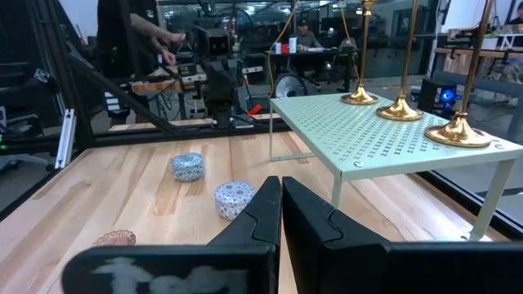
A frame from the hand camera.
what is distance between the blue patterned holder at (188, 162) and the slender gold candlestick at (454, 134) 417 mm.
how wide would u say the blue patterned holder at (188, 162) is 60 mm.
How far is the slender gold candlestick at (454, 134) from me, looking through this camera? 303 mm.
